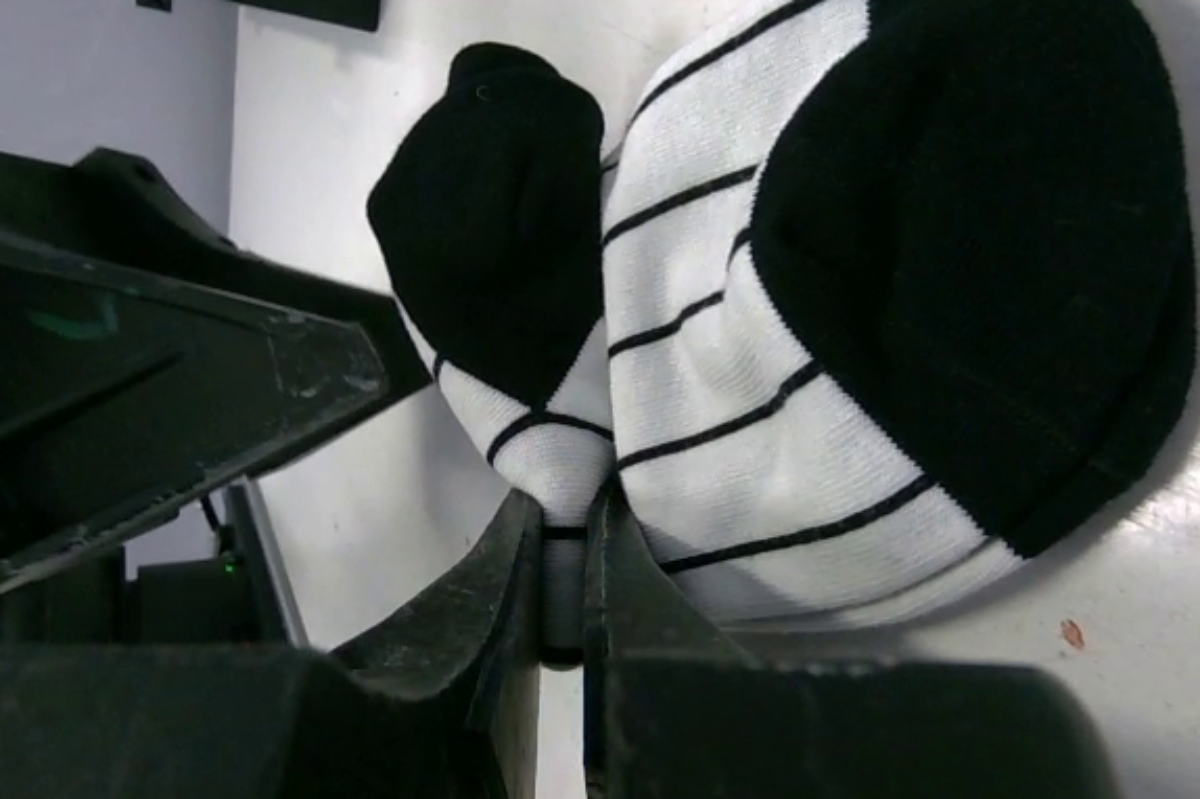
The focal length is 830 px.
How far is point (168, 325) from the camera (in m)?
0.146
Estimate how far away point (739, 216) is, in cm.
10.8
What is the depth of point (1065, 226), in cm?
7.9
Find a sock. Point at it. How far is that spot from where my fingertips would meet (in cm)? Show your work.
Where the fingertips would meet: pixel (572, 503), depth ~ 14.9 cm
Sock: pixel (900, 247), depth ~ 9.0 cm
Ahead = object depth - fingertip depth = 9.0 - 14.9 = -5.9 cm
Right of the fingertips ~ 3.8 cm
Down from the fingertips ~ -3.5 cm
Distance = sqrt(ahead**2 + right**2 + down**2) = sqrt((-5.9)**2 + 3.8**2 + (-3.5)**2) = 7.8 cm
